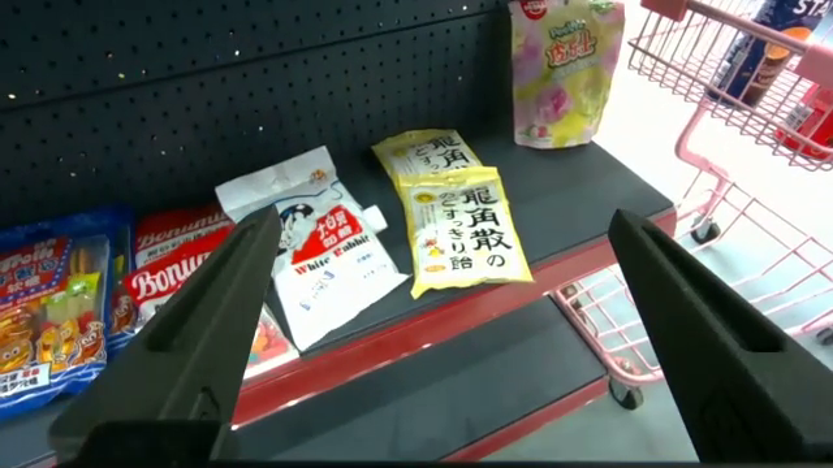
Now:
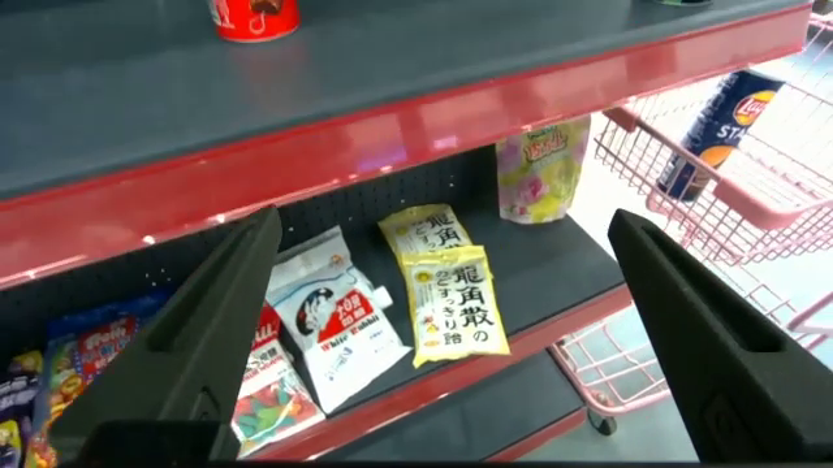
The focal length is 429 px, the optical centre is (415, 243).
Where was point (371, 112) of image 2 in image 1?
out of view
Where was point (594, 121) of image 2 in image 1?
[628, 20]
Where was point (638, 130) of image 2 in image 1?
[689, 16]
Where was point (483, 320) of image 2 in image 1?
[499, 243]
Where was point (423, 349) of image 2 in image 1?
[424, 274]
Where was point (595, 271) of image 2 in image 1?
[630, 198]
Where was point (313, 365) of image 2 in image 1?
[284, 291]
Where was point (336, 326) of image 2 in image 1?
[316, 247]
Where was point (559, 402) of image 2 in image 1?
[575, 371]
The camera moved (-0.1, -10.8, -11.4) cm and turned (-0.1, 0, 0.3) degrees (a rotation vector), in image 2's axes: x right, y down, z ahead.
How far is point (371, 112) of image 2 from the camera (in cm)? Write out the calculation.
Same point in image 1: out of view, so can't triangulate
Depth by eye ≈ 25.6 cm
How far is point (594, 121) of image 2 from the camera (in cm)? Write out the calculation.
Same point in image 1: (628, 20)
Lens distortion: small
Without the rotation = (628, 20) rotated by (0.1, 0, -0.3) degrees = (627, 18)
Shift in y = 18 - 121 = -103 px
Pixels from centre = 18 - 243 = -225 px
Depth = (focal length · move down - pixels from centre · move ahead) / shift = (429 · (-10.8) - (-225) · (-11.4)) / (-103) = (-4633.2 - 2565) / (-103) = -7198.2 / (-103) = 69.9 cm
